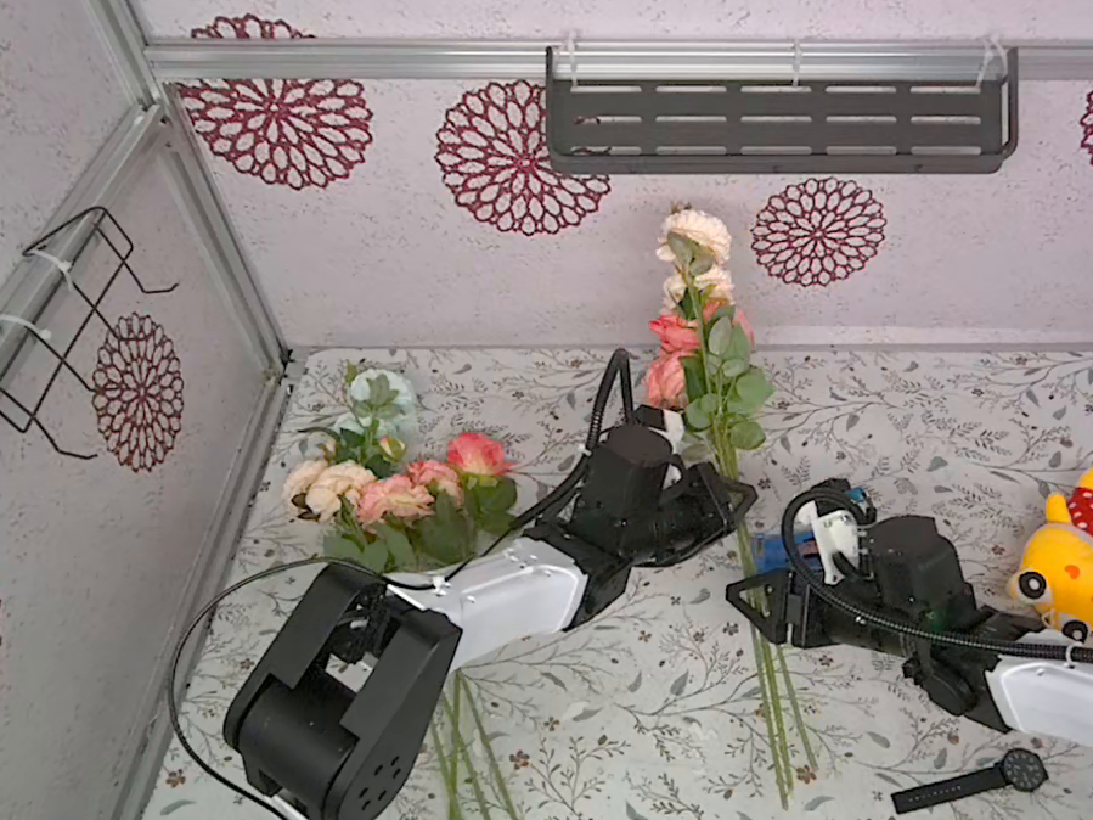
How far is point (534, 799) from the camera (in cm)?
86.1
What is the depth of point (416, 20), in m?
0.930
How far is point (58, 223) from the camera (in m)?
0.823
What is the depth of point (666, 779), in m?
0.873
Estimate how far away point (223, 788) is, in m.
0.873
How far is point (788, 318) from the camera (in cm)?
125.4
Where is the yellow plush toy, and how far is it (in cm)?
(1076, 569), 93.3 cm
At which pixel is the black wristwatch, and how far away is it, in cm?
(1023, 769), 87.3 cm
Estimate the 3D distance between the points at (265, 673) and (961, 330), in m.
1.040
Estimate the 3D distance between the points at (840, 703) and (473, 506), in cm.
46.4
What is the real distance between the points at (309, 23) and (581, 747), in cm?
78.6
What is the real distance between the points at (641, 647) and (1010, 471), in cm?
50.6
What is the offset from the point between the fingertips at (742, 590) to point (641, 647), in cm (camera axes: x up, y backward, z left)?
-7.7, -9.5, 9.9
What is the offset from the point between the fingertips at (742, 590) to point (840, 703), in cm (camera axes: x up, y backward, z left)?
-12.4, -5.2, -10.5
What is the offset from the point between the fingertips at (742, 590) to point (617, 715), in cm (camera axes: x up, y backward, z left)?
-13.5, -4.8, 12.3
